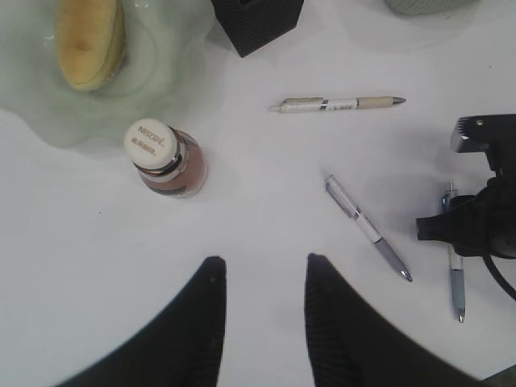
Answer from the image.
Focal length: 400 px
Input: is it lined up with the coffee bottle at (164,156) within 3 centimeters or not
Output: no
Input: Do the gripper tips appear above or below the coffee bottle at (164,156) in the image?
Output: The gripper tips appear below the coffee bottle at (164,156) in the image.
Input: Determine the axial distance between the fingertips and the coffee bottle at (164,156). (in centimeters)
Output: Around 14.3 centimeters to go.
